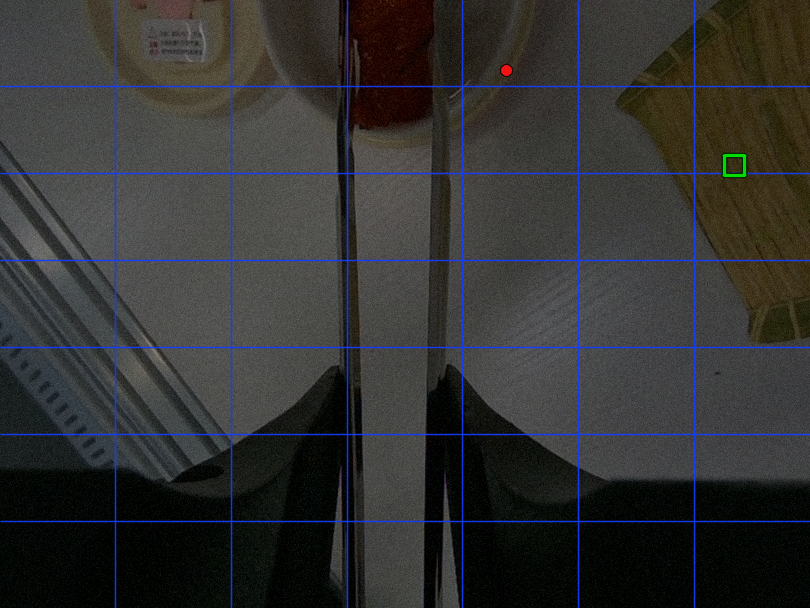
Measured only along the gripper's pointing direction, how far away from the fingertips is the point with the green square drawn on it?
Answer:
3.9 inches
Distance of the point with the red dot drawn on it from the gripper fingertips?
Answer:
5.2 inches
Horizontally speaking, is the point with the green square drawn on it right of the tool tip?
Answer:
Yes
